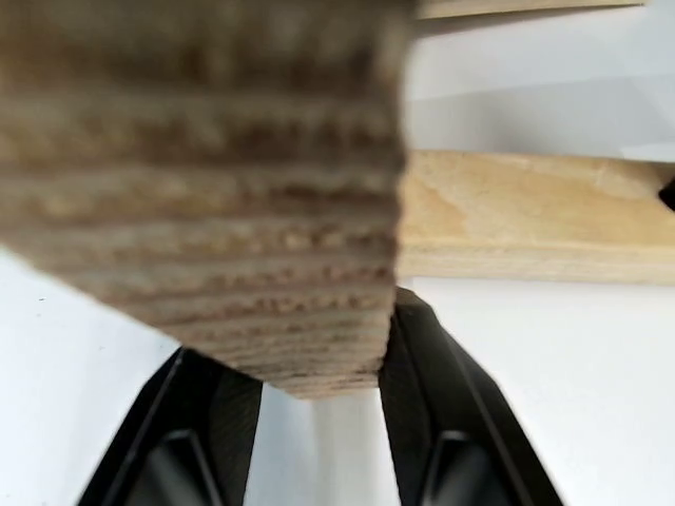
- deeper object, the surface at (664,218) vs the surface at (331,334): the surface at (664,218)
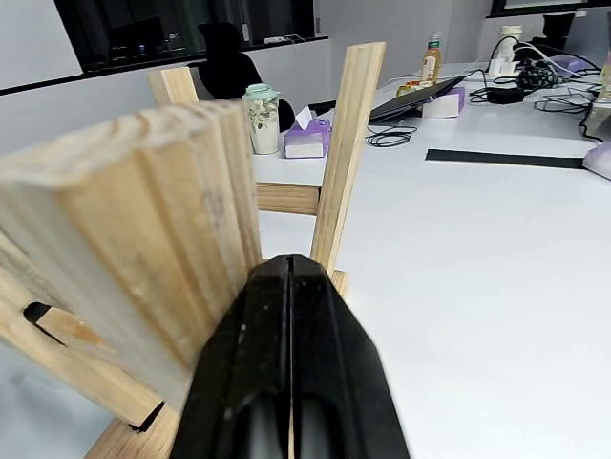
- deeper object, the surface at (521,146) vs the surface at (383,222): the surface at (521,146)
